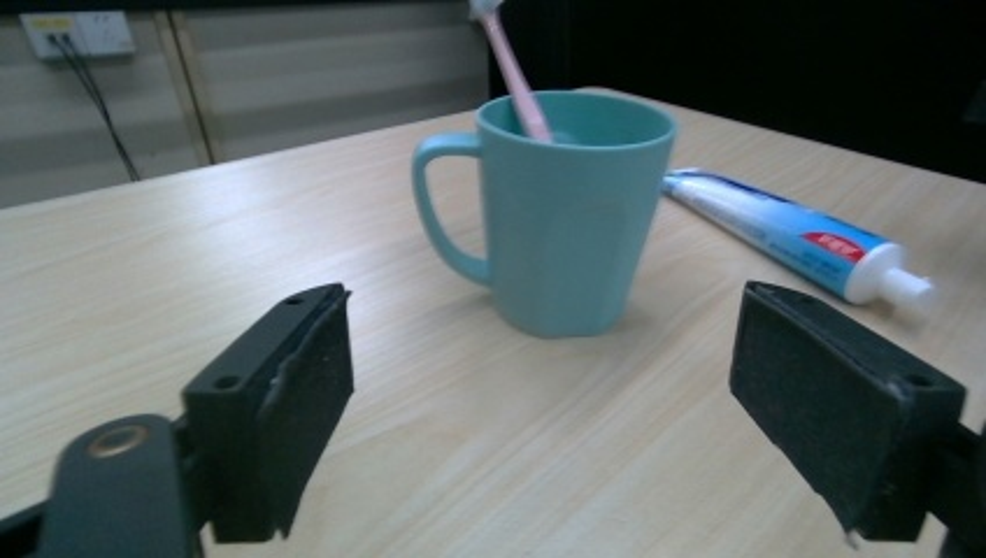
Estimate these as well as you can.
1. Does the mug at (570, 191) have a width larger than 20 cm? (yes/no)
no
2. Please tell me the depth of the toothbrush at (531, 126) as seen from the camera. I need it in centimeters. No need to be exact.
23 cm
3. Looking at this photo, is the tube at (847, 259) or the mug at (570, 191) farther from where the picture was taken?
the tube
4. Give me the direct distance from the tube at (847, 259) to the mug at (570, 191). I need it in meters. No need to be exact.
0.18 m
